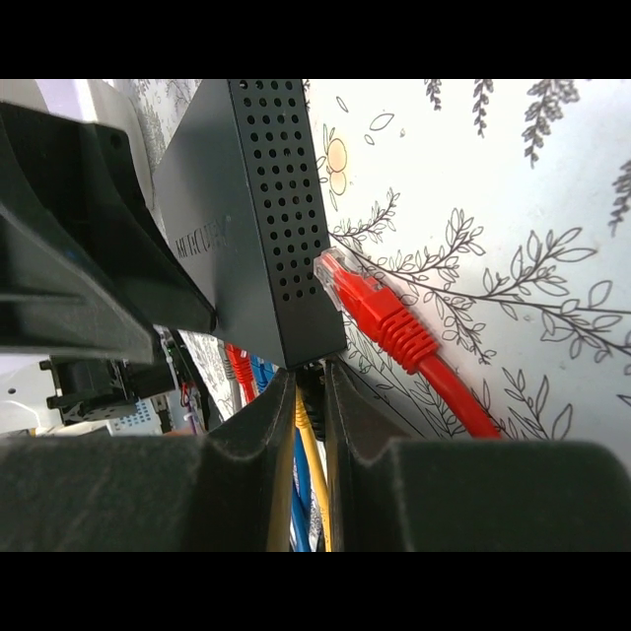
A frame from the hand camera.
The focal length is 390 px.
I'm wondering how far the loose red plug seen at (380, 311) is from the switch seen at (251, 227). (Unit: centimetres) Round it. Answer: Approximately 5 centimeters.
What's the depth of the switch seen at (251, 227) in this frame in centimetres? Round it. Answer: Roughly 12 centimeters.
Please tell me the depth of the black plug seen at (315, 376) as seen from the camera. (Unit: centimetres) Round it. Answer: I'd say 14 centimeters.
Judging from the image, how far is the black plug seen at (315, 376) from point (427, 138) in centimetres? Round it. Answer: Looks like 9 centimeters.
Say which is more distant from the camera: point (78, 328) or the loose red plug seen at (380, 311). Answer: Point (78, 328) is deeper.
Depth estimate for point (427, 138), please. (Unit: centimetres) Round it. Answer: Looks like 9 centimeters.
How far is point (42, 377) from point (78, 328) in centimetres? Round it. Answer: Looks like 33 centimeters.
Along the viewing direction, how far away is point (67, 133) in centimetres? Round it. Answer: It's about 19 centimeters away.
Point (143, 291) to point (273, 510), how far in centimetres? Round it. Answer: 16 centimeters
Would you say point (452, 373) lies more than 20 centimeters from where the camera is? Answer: no
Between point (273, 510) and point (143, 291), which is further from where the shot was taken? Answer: Point (143, 291).
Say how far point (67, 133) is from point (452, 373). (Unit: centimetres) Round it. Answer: Estimated: 21 centimeters.
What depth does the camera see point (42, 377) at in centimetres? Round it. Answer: The camera is 42 centimeters from point (42, 377).
